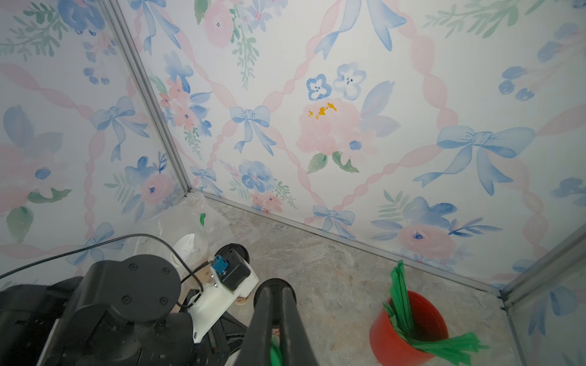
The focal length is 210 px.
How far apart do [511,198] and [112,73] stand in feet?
3.670

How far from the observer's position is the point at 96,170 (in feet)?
2.163

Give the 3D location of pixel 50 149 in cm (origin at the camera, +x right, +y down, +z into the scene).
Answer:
(-61.8, -8.5, 55.1)

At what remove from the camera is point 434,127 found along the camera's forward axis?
17.64 inches

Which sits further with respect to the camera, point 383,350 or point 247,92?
point 247,92

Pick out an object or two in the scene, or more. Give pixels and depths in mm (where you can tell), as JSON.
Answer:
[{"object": "green straw", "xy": [275, 350]}, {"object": "corner bag", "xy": [177, 221], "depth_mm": 516}]

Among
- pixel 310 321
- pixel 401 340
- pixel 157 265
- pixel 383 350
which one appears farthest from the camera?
pixel 310 321

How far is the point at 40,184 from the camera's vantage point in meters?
0.547

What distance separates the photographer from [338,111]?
1.695ft

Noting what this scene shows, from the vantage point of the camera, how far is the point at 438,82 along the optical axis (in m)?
0.403

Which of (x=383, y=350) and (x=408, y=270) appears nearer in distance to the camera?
(x=383, y=350)

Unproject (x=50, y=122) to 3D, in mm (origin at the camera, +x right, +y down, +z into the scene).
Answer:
(-607, -150, 541)

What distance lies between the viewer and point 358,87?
0.468 meters

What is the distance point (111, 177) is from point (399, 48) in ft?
2.949

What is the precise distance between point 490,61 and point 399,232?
43.8cm

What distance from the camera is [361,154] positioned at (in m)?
0.552

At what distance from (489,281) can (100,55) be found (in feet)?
4.245

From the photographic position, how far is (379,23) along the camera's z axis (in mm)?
394
